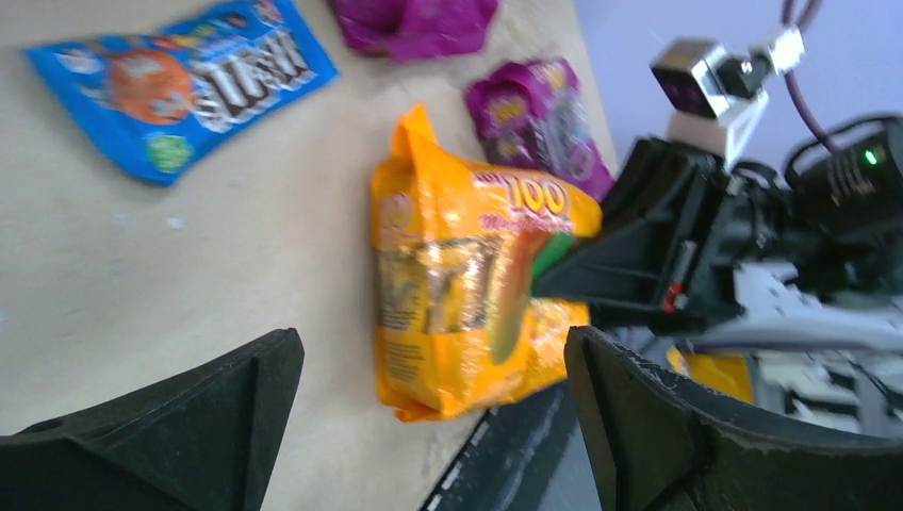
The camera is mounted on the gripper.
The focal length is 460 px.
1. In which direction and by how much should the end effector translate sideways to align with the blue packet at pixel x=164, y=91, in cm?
left 12 centimetres
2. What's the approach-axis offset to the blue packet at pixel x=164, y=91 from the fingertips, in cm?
~10 centimetres
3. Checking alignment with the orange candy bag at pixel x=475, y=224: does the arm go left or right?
right
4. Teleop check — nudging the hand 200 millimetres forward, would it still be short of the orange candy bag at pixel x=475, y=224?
no
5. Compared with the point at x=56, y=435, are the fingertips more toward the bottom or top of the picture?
top
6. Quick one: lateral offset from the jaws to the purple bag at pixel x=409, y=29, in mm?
left 22 millimetres
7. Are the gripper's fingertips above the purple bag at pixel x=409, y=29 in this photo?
no
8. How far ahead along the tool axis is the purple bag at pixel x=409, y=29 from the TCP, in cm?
~21 centimetres
